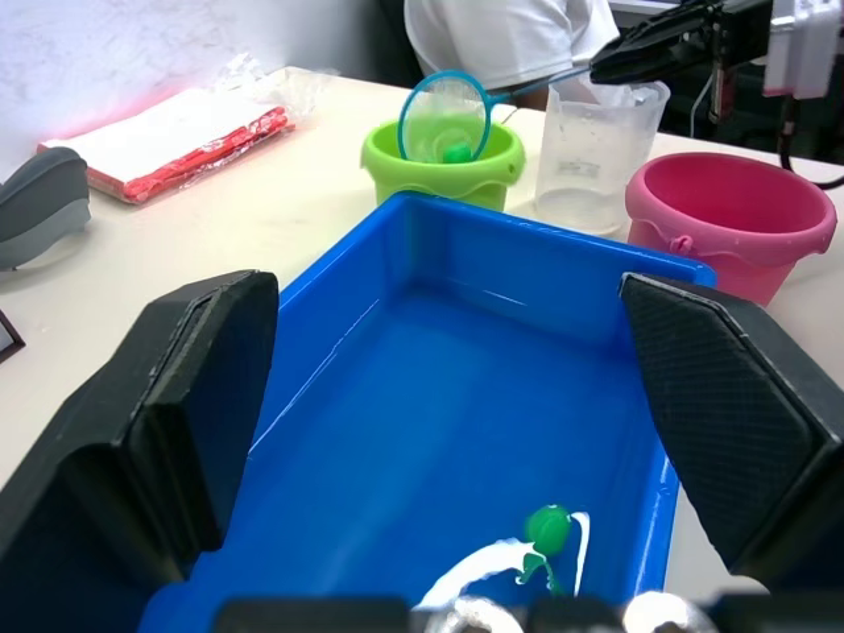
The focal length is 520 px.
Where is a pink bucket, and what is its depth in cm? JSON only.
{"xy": [736, 214], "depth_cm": 35.1}
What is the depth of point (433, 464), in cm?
25.9
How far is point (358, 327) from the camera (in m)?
0.328
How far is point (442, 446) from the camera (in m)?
0.267
